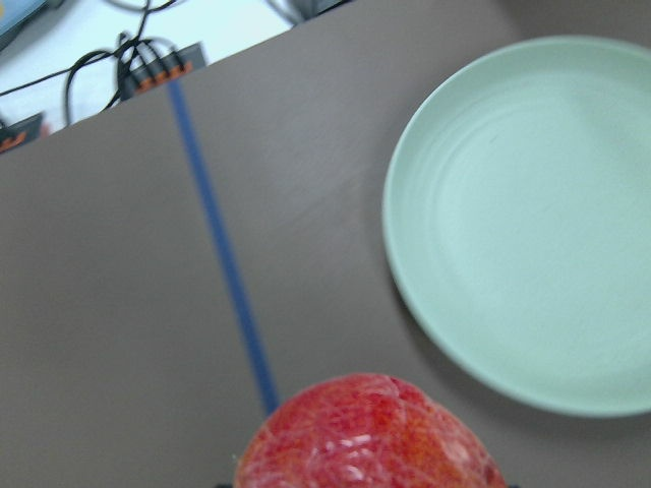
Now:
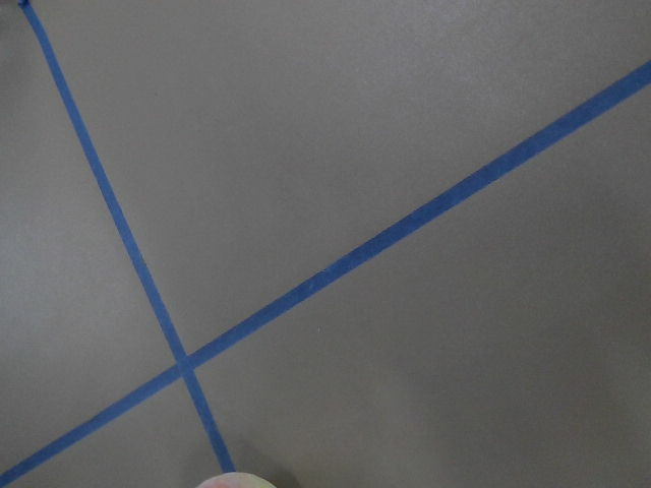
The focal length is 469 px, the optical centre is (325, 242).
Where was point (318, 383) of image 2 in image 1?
out of view
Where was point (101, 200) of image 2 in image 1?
out of view
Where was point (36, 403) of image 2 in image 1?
out of view
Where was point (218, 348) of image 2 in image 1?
out of view
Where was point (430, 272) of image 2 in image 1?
out of view
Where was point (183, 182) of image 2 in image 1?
out of view
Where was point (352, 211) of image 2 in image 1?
out of view
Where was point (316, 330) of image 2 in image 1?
out of view
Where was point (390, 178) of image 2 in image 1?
out of view
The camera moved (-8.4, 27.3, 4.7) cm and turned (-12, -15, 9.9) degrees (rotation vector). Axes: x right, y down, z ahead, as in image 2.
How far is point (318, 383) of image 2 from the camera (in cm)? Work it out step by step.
Same point in image 1: out of view, so can't triangulate
Estimated depth ≈ 28.3 cm
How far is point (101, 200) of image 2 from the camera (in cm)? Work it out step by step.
Same point in image 1: out of view, so can't triangulate
Estimated depth ≈ 36.1 cm
